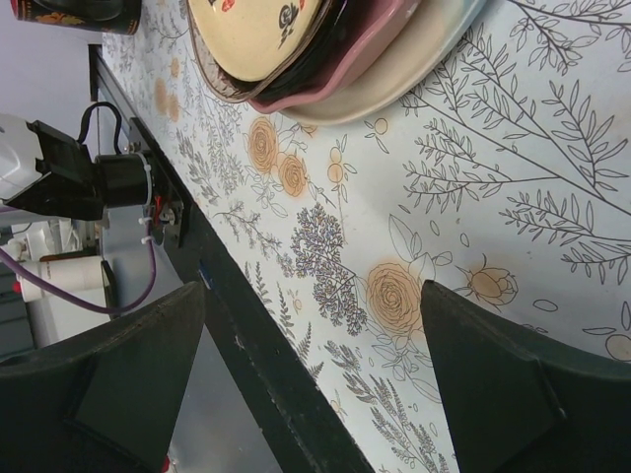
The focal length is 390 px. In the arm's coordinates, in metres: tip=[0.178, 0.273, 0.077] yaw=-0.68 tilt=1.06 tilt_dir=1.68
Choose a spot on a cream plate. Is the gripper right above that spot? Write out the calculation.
Cream plate: at (432, 32)
Where the gripper would land: (417, 263)
Error right in the picture: about 0.012 m
Error up in the picture: about 0.098 m
Picture right, in the arm's axes = (cos(yaw), sin(yaw)) = (cos(-0.68), sin(-0.68)) = (0.778, -0.629)
Picture up, in the arm's axes = (-sin(yaw), cos(yaw)) = (0.629, 0.778)
Move = error right * picture right + error up * picture up = 0.012 * (0.778, -0.629) + 0.098 * (0.629, 0.778) = (0.071, 0.069) m
Target = tip + move = (0.178, 0.273) + (0.071, 0.069) = (0.249, 0.342) m
Distance to move = sqrt(0.071^2 + 0.069^2) = 0.099 m
Lined up (within 0.02 m)? 0.099 >= 0.02, so no
